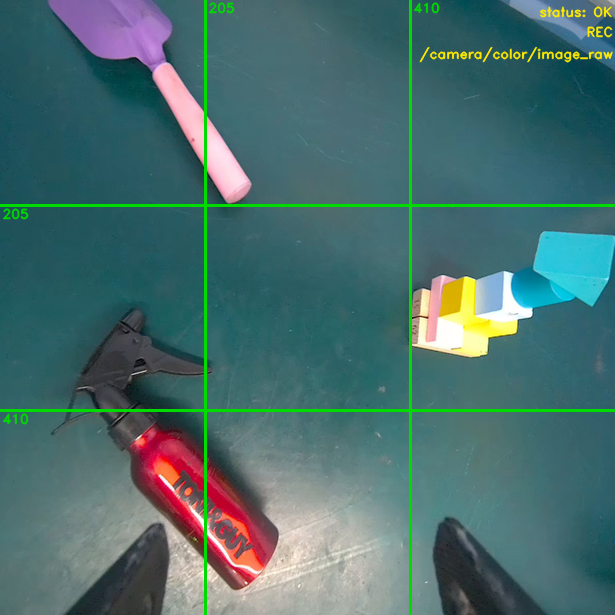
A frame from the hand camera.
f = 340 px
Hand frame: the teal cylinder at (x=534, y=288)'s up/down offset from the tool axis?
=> up by 1.0cm
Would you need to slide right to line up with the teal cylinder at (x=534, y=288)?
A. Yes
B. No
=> A
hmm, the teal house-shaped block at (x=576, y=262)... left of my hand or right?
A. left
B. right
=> B
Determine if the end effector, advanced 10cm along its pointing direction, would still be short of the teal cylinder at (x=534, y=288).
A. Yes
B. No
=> A
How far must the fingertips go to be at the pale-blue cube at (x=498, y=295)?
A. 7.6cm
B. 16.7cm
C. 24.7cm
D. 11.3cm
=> C
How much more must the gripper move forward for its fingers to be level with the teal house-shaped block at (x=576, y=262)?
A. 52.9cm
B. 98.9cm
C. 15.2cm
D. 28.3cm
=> C
